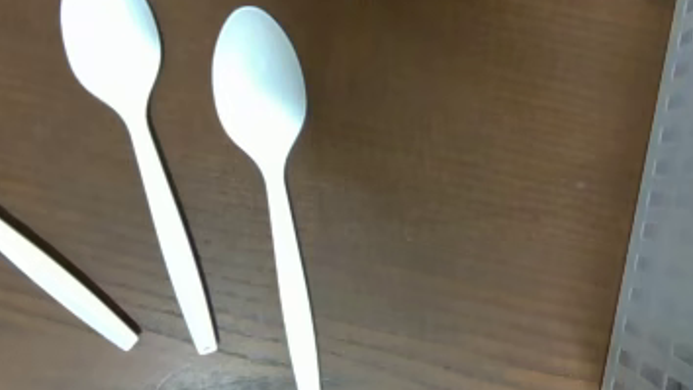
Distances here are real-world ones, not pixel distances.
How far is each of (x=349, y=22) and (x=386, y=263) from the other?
0.339 ft

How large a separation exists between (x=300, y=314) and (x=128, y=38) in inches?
5.30

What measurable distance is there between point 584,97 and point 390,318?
0.13 m

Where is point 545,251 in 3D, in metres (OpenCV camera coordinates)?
(0.087, 0.025, 0.278)

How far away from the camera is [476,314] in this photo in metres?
0.28

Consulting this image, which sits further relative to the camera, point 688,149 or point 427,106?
point 427,106

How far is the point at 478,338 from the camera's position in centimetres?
27.6

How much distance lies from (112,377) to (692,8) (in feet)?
0.94

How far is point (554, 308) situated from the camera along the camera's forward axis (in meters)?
0.28

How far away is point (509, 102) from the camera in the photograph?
27.6cm

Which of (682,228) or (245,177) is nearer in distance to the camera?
(682,228)

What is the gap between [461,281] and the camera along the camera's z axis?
0.28m

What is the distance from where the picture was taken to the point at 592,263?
27.9 cm

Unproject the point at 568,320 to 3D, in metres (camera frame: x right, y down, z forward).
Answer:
(0.098, 0.056, 0.278)

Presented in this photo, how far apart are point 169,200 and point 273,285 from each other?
0.183 ft

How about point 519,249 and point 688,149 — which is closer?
point 688,149

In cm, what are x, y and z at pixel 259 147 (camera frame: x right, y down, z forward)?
(-3.6, -1.9, 26.8)

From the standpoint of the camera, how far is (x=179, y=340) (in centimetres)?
26.7

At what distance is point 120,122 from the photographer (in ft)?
0.87

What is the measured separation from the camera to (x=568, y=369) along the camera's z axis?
10.97 inches

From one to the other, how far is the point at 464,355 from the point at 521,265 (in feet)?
0.15
